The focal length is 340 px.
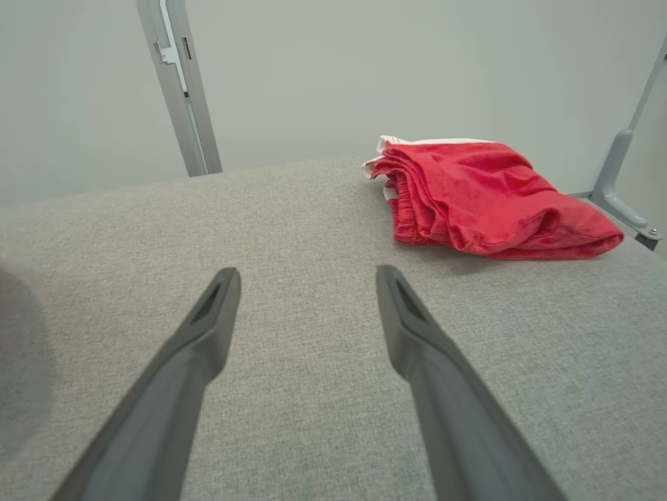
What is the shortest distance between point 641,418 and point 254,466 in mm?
196

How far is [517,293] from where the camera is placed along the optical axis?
24.6 cm

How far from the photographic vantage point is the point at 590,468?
165 millimetres

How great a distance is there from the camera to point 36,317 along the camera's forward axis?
217mm

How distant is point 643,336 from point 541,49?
0.715 meters

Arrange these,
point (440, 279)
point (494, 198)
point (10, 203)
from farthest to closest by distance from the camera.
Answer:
point (10, 203) → point (494, 198) → point (440, 279)

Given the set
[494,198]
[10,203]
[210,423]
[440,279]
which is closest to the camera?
[210,423]

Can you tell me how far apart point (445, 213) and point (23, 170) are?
2.689 feet

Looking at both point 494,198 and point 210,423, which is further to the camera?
point 494,198

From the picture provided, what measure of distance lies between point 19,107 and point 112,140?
170 mm

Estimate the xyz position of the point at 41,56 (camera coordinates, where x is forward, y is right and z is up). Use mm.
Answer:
(526, -511, 342)

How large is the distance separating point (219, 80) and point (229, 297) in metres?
0.665

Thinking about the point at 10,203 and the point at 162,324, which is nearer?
the point at 162,324

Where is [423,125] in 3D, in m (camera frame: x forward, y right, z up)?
(0.771, 0.194, 0.273)

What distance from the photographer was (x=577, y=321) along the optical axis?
0.754ft

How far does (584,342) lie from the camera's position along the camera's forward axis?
0.714 feet

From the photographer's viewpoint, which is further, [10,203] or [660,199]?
[660,199]

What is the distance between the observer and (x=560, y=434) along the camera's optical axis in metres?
0.176

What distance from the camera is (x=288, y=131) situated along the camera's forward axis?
71.8cm

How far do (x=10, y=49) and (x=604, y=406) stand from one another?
88.0 centimetres

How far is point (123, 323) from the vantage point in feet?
0.706

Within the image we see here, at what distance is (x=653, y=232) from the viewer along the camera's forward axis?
2.864 ft

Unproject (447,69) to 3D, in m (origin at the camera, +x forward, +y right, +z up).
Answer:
(0.709, 0.228, 0.364)
